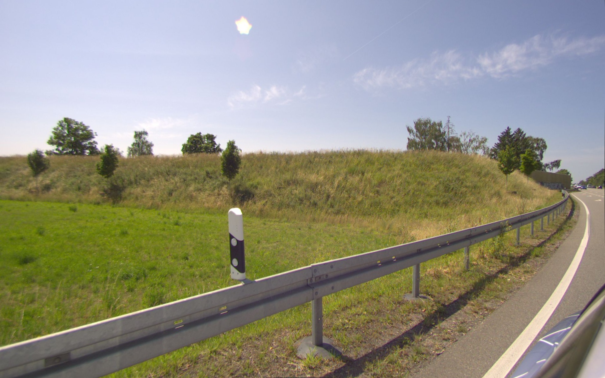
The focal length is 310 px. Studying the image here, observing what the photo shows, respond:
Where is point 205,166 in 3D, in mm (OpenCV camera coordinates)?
(-11408, -2255, 38552)

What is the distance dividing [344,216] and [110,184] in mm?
28336

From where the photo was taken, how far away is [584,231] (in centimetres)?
1042

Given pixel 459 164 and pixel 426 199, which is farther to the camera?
pixel 459 164

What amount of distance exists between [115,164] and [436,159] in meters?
37.7

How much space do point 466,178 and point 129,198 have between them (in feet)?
121

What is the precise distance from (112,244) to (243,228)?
839cm

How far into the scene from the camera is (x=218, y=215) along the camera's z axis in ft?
94.1

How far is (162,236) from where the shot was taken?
18.1 metres

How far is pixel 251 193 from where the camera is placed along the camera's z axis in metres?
31.4

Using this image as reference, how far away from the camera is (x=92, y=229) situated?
1923 cm

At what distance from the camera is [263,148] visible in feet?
129

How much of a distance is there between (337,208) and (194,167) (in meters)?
20.2

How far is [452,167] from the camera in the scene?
34809 millimetres

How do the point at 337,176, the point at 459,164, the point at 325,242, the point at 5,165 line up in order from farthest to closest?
1. the point at 5,165
2. the point at 459,164
3. the point at 337,176
4. the point at 325,242

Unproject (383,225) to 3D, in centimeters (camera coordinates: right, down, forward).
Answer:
(645, 293, 2359)

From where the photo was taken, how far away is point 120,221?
24.1m

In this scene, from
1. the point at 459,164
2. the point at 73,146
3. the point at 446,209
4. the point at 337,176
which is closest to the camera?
the point at 446,209

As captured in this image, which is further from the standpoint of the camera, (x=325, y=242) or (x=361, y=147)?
(x=361, y=147)

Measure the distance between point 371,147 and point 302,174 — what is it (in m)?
8.78

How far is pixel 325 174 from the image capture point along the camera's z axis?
107ft

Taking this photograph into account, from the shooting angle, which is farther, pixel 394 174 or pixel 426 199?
pixel 394 174

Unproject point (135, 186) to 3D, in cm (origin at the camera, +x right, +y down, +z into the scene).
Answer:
(-1916, 12, 3690)
